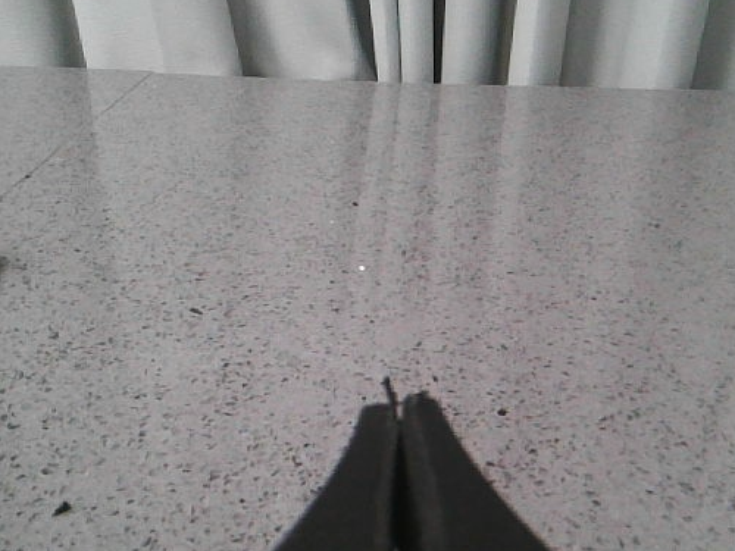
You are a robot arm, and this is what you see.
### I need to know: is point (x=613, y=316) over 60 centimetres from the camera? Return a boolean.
False

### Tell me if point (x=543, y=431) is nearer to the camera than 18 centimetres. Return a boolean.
False

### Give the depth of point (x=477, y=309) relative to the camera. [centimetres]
Approx. 29.0 centimetres

